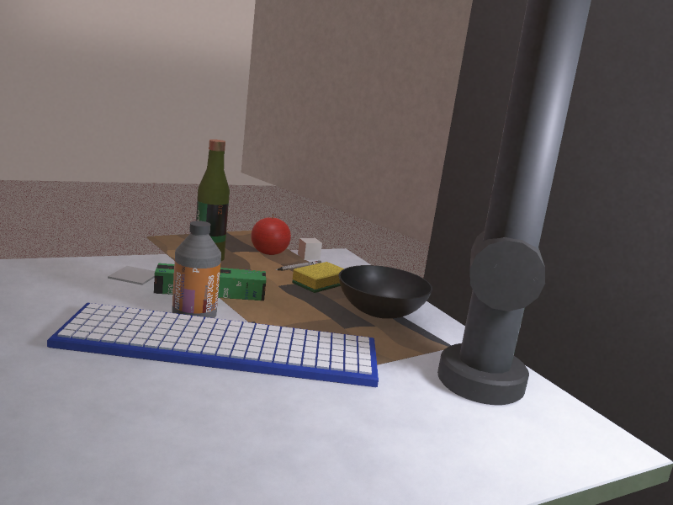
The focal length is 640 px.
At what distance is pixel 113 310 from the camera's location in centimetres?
92.4

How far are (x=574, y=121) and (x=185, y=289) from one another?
759mm

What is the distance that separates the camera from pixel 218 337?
0.884 meters

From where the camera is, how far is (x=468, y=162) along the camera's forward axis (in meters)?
1.428

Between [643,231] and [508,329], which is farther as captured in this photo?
[643,231]

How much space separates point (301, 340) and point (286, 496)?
12.41 inches

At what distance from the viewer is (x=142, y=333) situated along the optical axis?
865 millimetres

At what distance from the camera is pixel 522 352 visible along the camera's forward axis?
130.1 cm

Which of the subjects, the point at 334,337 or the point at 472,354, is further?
the point at 334,337

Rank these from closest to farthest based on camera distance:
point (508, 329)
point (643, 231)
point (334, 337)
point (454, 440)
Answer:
point (454, 440) < point (508, 329) < point (334, 337) < point (643, 231)

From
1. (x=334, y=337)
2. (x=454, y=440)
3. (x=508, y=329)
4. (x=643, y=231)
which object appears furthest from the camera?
(x=643, y=231)

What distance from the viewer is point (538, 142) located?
0.757 meters

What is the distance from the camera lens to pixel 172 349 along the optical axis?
2.750 feet

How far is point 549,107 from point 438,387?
388 millimetres

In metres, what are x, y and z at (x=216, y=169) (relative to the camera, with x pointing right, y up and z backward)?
(-0.225, 0.155, -1.190)

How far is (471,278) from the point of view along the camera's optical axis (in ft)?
2.629

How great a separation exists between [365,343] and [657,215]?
1.728 feet

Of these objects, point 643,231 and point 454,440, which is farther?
point 643,231

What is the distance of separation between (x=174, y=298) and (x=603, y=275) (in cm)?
73.6

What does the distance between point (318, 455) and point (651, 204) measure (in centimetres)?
70.8

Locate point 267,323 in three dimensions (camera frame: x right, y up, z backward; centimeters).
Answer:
(-10.7, -11.1, -99.0)

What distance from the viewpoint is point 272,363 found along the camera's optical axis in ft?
2.749

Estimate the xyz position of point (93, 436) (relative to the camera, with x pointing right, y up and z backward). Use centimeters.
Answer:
(-25.3, -19.2, -66.3)
